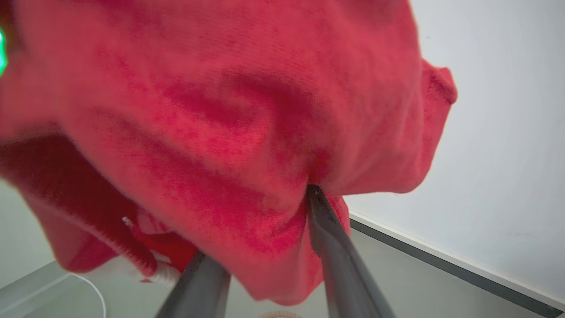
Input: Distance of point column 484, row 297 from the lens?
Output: ~52.7 cm
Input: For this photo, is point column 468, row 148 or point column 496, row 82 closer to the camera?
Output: Point column 496, row 82
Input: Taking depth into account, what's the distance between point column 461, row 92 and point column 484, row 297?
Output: ~52.3 cm
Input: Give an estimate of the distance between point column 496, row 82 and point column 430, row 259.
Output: ~50.0 cm
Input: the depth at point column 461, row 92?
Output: ~45.1 cm
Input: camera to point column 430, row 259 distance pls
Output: ~64.0 cm
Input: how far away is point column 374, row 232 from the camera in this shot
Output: ~75.0 cm
